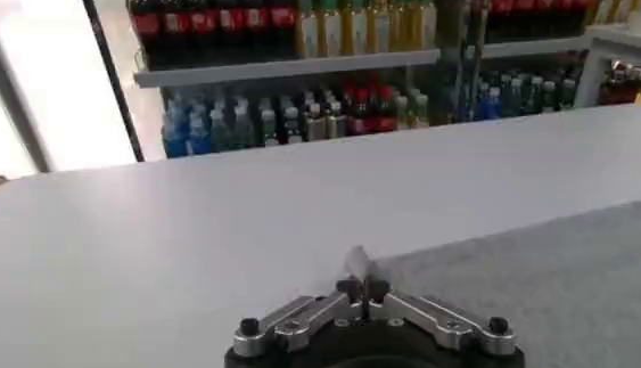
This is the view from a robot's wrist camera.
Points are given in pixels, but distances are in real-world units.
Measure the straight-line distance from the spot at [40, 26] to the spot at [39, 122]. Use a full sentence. The segment joining the spot at [40, 26] and the spot at [39, 122] has a length of 400 millimetres.
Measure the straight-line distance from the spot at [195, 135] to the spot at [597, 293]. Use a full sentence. The segment joining the spot at [195, 135] and the spot at [597, 293] has a length of 1076 millimetres.
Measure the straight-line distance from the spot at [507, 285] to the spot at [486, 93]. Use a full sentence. The segment joining the spot at [507, 285] and the spot at [486, 93] has a length of 1181 millimetres.
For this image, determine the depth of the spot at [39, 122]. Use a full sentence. Measured from the camera, the spot at [39, 122] is 1676 millimetres away.
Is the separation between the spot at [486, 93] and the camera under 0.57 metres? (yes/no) No
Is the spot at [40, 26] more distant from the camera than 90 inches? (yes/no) No
